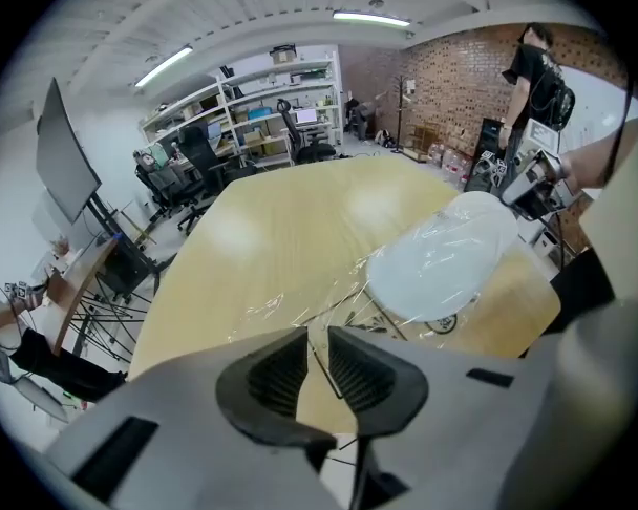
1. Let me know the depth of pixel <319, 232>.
Somewhere near 23.6 cm.
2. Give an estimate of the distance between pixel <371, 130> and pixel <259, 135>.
Approximately 380.9 cm.
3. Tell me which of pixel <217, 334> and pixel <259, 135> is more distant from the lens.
Pixel <259, 135> is deeper.
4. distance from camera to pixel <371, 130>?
412.4 cm from the camera.
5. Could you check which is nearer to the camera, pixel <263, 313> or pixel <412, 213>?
The closer one is pixel <263, 313>.
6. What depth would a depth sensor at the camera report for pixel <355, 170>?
The camera is 39.9 cm from pixel <355, 170>.
